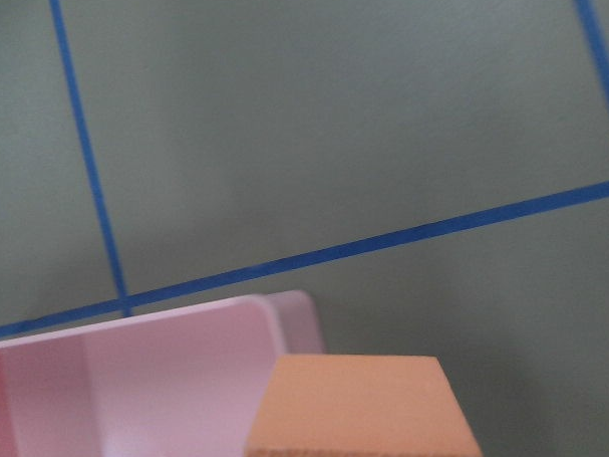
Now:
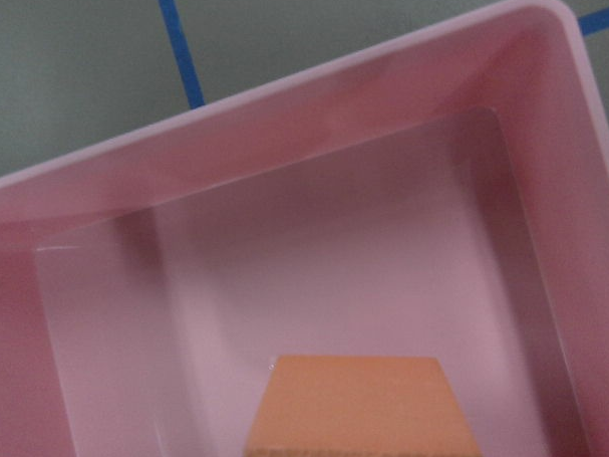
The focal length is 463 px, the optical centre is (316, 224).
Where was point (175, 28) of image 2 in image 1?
[101, 205]
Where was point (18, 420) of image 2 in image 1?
out of view
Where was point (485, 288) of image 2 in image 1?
hidden
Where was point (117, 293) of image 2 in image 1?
[52, 390]
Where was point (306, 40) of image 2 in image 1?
[187, 228]
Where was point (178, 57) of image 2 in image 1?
[102, 226]
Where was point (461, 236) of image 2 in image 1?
hidden
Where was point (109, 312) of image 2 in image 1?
[45, 403]
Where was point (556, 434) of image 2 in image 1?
out of view
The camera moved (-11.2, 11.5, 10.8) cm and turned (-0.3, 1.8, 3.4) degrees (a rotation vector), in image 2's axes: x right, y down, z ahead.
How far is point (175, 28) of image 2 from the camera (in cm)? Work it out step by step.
Match in image 1: (101, 205)
Lens distortion: small
Without the rotation = (101, 205) rotated by (0.3, -1.8, -3.4) degrees = (82, 216)
Disparity in y = 216 - 28 = 188 px
Pixels from centre = 216 - 224 = -8 px
Depth = (focal length * move down - pixels from centre * move ahead) / disparity = (463 * 11.5 - (-8) * 10.8) / 188 = (5324.5 - (-86.4)) / 188 = 5410.9 / 188 = 28.8 cm
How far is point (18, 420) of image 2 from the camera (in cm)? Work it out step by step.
Match in image 1: out of view, so can't triangulate
Depth ~ 27.4 cm
